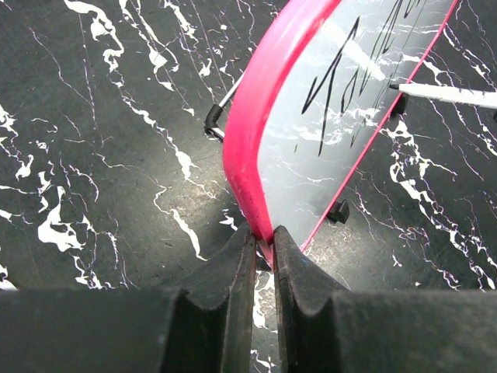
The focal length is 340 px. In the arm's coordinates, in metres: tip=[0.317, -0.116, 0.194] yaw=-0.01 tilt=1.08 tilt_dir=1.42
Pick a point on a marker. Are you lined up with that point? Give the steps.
Marker: pixel (491, 100)
Where the gripper would land, going straight down: (218, 241)
Offset right in the image ~ 0.159 m
Offset up in the image ~ 0.089 m
Image right, in the arm's axes = (cos(yaw), sin(yaw)) = (cos(-0.01), sin(-0.01)) = (1.000, -0.010)
Image up, in the arm's axes = (-sin(yaw), cos(yaw)) = (0.010, 1.000)
Move = offset right * image right + offset up * image up = 0.159 * (1.000, -0.010) + 0.089 * (0.010, 1.000) = (0.160, 0.087) m
New position = tip + move = (0.317, -0.116) + (0.160, 0.087) = (0.477, -0.029) m
Length of the move = sqrt(0.160**2 + 0.087**2) = 0.182 m
Lined up (within 0.02 m)? 0.182 >= 0.02, so no
